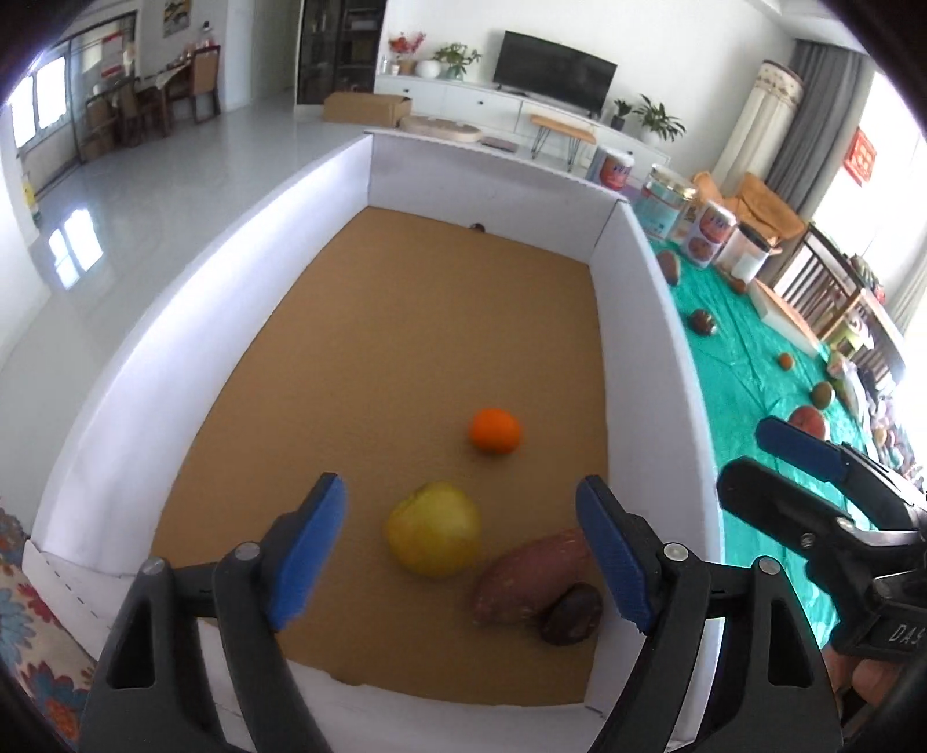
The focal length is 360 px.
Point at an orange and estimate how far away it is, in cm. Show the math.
Pixel: (494, 429)
Edges: (468, 431), (522, 431)
Apparent span = 522 - 468 = 54 px
Real span ≈ 3.5 cm
Depth = focal length · real span / apparent span = 360 · 3.5 / 54 = 23.3 cm
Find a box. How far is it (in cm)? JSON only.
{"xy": [649, 302], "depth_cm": 23.5}
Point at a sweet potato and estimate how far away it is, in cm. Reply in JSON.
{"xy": [530, 577], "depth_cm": 16.2}
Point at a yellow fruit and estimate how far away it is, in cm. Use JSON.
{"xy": [433, 530], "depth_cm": 16.2}
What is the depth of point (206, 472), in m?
0.184
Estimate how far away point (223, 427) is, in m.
0.204
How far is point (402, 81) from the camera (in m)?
2.026
